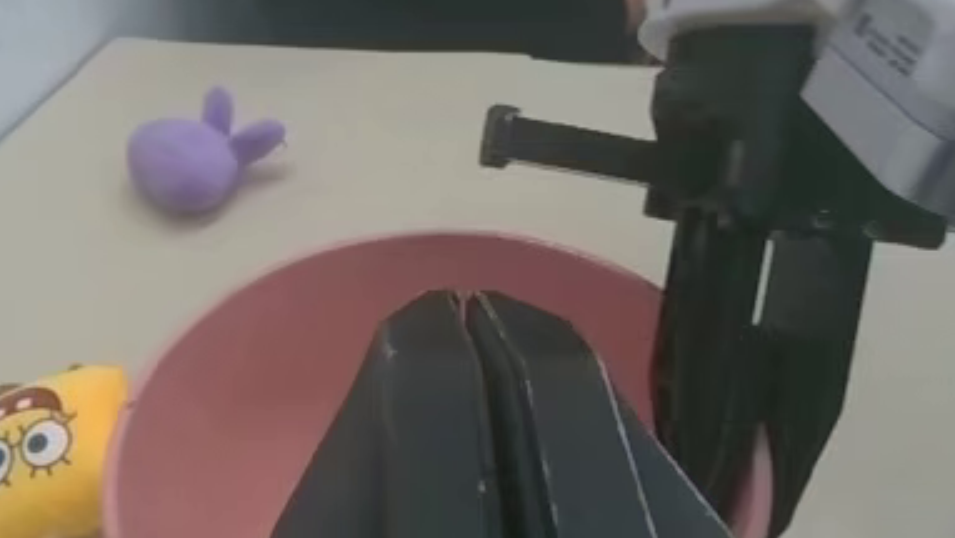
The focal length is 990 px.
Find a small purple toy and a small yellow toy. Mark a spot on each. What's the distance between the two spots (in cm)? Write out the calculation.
Small purple toy: pixel (183, 161), depth ≈ 58.7 cm
Small yellow toy: pixel (33, 454), depth ≈ 38.1 cm
Gap in the image plane ≈ 13.5 cm
Depth gap = 58.7 − 38.1 = 20.6 cm
Total distance = √(gap in the image plane² + depth gap²) = √(13.5² + 20.6²) = 24.6 cm
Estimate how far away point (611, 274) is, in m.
0.22
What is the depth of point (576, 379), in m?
0.07
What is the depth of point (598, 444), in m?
0.07
